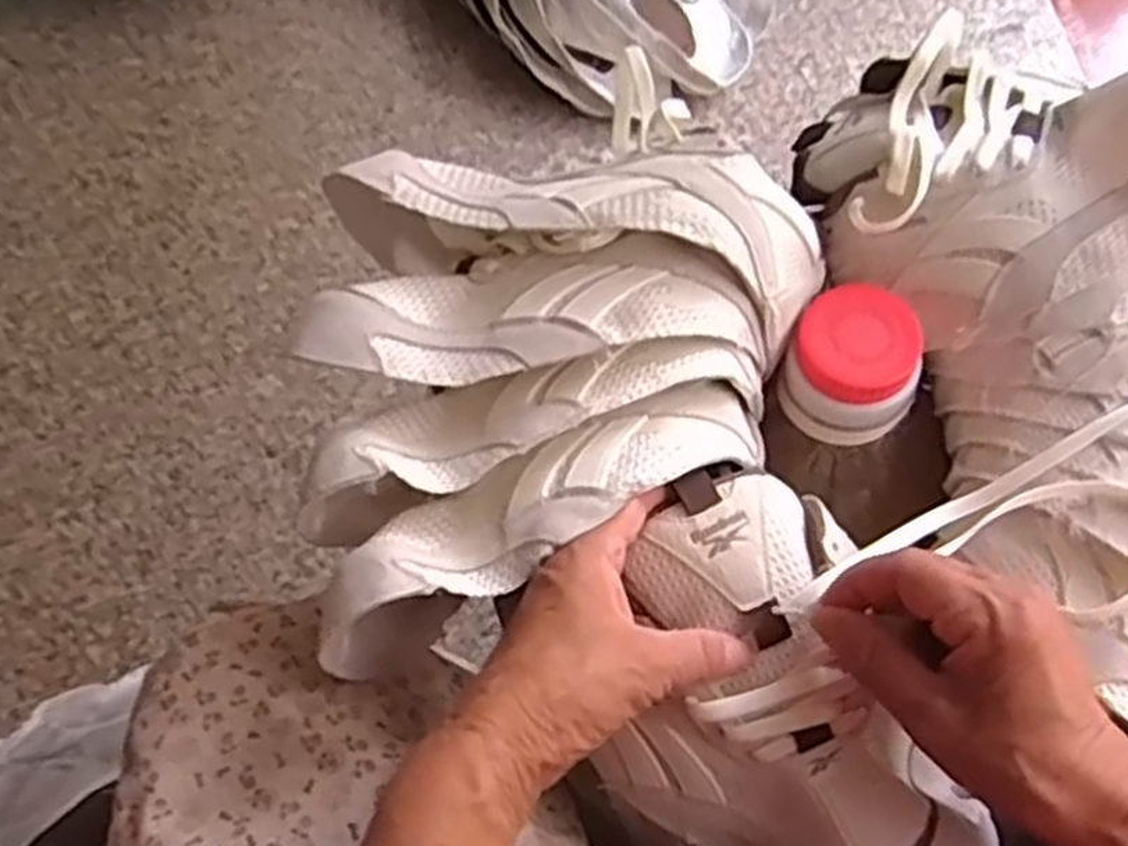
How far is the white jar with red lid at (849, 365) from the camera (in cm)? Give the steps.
Opposite edges: (849, 283), (849, 447)
Physical span: about 7.7 cm
Apparent span = 447 - 283 = 164 px
Focal length: about 1000 px
Depth = focal length * physical span / apparent span = 1000 * 7.7 / 164 = 47.0 cm
